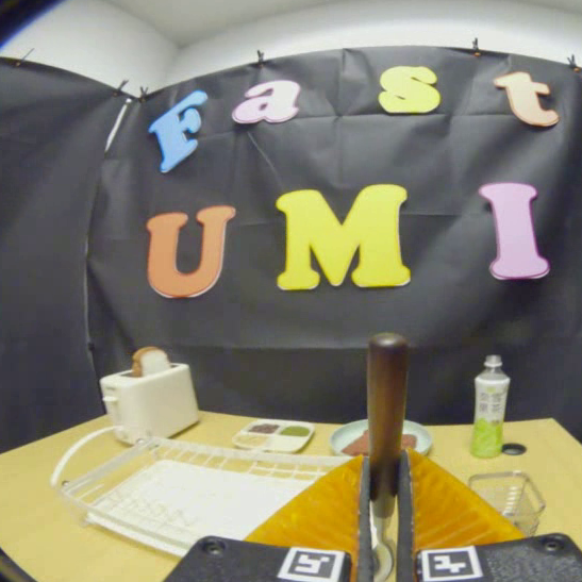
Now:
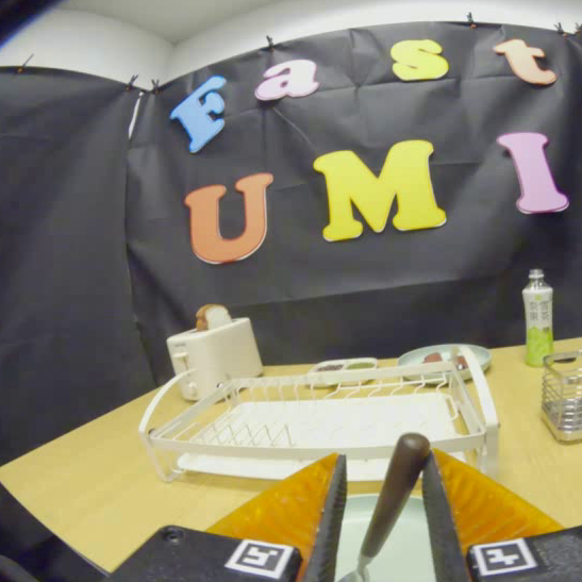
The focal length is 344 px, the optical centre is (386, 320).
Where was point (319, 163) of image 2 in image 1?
[283, 201]
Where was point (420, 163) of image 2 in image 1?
[390, 211]
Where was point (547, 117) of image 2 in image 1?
[540, 165]
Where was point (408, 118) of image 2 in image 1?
[385, 157]
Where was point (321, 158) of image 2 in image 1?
[286, 195]
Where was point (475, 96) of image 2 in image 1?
[463, 136]
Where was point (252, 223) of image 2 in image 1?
[208, 259]
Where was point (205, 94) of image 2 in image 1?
[185, 109]
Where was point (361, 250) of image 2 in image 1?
[315, 303]
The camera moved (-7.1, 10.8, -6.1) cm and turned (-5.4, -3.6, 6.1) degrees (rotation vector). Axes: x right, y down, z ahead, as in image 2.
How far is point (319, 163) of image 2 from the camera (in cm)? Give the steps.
In image 1: (283, 201)
Lens distortion: too large to triangulate
Depth by eye ≈ 90.5 cm
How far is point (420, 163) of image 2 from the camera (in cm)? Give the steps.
In image 1: (390, 211)
Lens distortion: too large to triangulate
Depth by eye ≈ 88.8 cm
